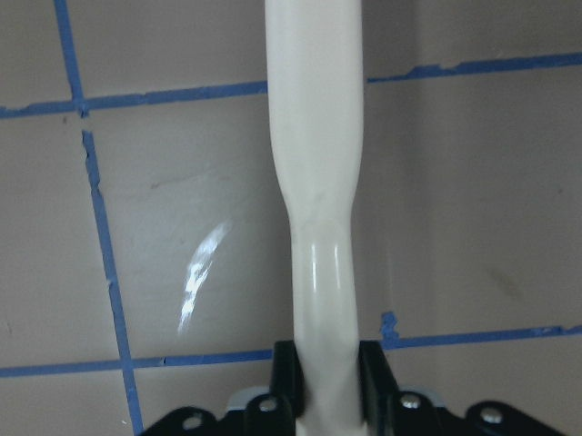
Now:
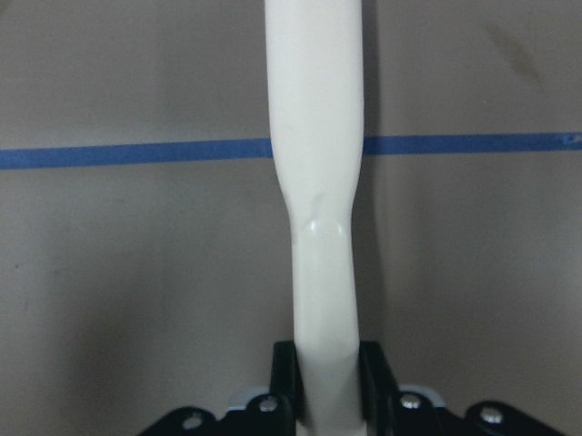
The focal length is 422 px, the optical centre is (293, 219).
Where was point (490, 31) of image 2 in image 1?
[489, 275]
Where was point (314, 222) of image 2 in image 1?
moved
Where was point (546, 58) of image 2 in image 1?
[525, 288]
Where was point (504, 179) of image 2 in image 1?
[495, 359]
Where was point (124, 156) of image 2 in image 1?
hidden
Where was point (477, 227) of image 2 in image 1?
[478, 385]
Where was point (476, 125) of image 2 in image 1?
[478, 330]
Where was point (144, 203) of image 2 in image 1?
hidden
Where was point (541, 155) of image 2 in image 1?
[519, 344]
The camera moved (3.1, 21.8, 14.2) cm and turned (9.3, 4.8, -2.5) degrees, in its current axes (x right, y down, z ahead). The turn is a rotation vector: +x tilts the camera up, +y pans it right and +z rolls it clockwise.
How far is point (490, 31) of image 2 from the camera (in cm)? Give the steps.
Match in image 1: (489, 275)
Lens distortion: small
Without the rotation = (489, 275) rotated by (-9.3, -4.8, 2.5) degrees = (450, 352)
Parallax in y = 352 - 31 = 321 px
Pixels from centre = 352 - 219 = 133 px
Depth = (focal length · move down - pixels from centre · move ahead) / parallax = (422 · 21.8 - 133 · 14.2) / 321 = (9199.6 - 1888.6) / 321 = 7311 / 321 = 22.8 cm
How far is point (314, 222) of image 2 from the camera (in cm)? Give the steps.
Match in image 1: it moved, so can't triangulate
Depth by eye ≈ 15.3 cm
